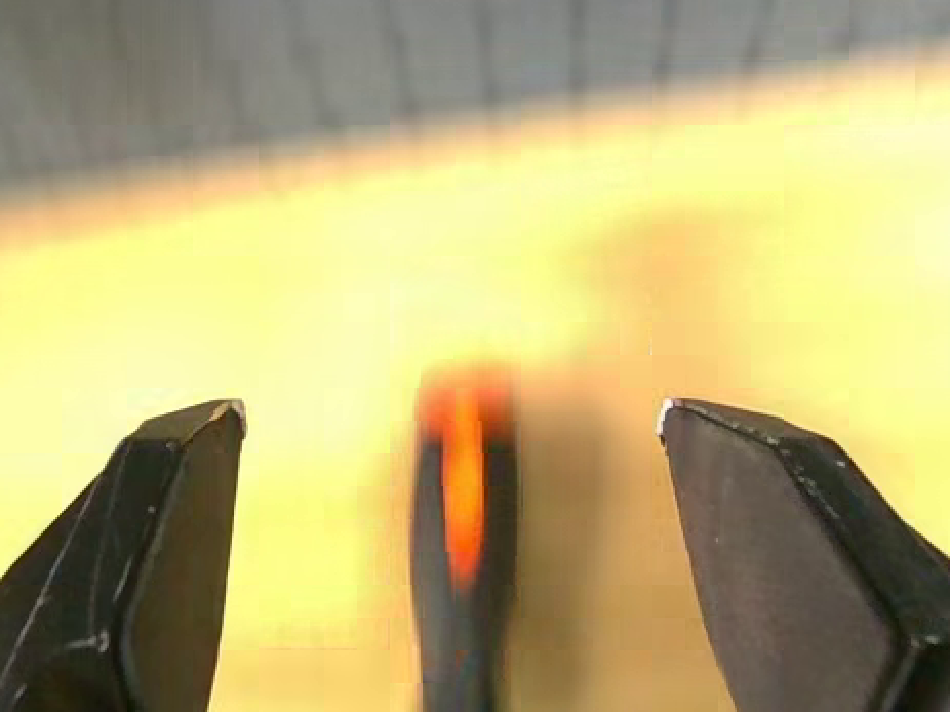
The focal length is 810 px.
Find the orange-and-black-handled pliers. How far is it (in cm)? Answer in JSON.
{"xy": [464, 497], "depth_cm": 17.8}
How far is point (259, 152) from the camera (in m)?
0.277
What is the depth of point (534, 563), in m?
0.194
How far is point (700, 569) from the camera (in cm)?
9.5
